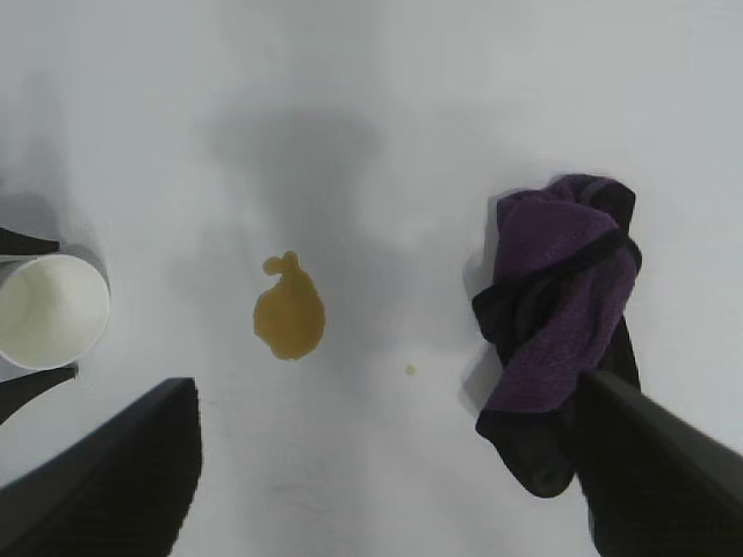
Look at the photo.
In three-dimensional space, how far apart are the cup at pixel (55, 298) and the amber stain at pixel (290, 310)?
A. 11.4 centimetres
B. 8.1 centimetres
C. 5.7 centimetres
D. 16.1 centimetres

D.

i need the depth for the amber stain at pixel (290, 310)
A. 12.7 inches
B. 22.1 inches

A.

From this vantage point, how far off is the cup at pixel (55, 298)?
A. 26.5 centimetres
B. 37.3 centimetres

B.

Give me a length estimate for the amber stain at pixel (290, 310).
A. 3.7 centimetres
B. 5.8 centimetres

B.

